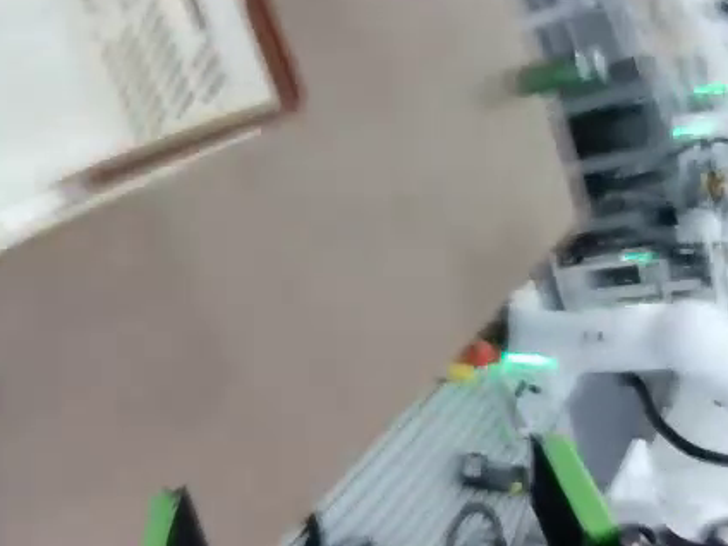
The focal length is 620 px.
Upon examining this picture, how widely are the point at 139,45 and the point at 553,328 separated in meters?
0.835

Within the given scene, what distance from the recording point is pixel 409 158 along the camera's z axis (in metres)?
0.740

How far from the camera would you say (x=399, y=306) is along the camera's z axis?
704mm

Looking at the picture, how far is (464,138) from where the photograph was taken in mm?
837

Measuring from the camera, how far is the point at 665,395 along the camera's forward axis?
3.688m

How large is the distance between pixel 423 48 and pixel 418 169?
0.173m

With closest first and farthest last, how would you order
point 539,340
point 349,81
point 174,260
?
point 174,260 < point 349,81 < point 539,340

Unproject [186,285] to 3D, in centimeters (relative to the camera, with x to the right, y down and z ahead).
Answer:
(-14.8, 1.0, 50.2)

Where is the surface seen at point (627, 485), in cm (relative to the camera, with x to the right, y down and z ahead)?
(58.6, 46.0, 123.1)

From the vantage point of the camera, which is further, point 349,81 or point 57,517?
point 349,81

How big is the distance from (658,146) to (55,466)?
244.6cm

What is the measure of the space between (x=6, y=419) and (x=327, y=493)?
32.8cm

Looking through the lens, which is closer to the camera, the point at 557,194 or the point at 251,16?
the point at 251,16

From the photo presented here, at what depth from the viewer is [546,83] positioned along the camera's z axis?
0.950 metres

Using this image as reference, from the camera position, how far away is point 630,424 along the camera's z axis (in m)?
3.442

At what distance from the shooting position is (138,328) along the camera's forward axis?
0.465 meters

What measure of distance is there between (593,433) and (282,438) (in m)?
2.886

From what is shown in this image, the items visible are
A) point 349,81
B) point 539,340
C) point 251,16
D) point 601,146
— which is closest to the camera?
point 251,16

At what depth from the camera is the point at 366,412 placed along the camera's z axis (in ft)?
2.132

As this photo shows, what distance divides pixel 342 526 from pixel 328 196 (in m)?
0.424

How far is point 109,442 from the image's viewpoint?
1.422 ft

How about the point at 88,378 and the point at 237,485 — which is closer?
the point at 88,378

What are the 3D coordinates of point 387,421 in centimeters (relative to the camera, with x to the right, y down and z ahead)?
(2.6, 16.4, 67.0)
